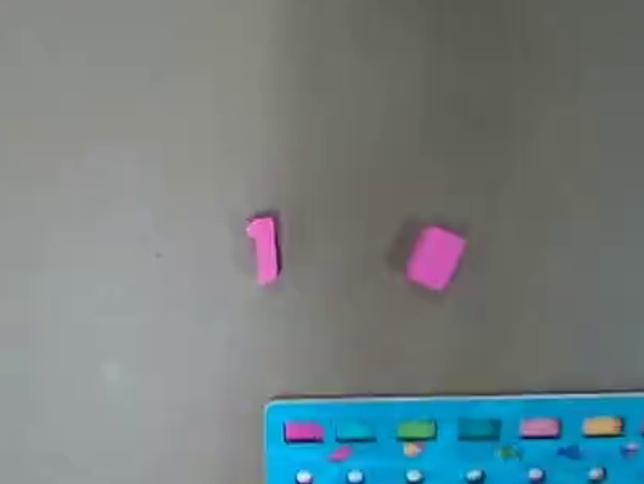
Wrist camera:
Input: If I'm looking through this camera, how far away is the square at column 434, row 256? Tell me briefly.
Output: Maybe 365 millimetres.
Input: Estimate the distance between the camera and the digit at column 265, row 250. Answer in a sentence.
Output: The camera is 360 millimetres from the digit at column 265, row 250.
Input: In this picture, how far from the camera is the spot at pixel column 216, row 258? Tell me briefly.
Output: 371 millimetres.
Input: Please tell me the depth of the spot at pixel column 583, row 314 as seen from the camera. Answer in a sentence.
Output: Its depth is about 388 millimetres.
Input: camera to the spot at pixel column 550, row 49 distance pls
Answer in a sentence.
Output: That's 366 millimetres.
